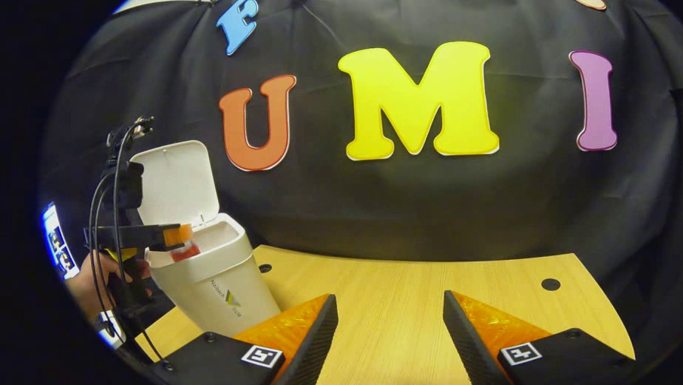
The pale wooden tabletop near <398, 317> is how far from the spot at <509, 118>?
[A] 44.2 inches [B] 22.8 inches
[B] 22.8 inches
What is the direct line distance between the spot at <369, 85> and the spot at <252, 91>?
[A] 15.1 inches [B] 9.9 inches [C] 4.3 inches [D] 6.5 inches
[A] 15.1 inches
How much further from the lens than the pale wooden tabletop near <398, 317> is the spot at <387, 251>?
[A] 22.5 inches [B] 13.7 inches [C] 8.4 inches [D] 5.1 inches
[C] 8.4 inches
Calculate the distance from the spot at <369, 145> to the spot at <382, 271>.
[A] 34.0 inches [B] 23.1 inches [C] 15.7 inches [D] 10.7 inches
[C] 15.7 inches
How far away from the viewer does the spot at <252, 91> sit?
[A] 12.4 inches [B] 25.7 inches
[B] 25.7 inches
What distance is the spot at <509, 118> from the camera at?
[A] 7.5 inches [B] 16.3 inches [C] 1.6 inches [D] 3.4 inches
[B] 16.3 inches
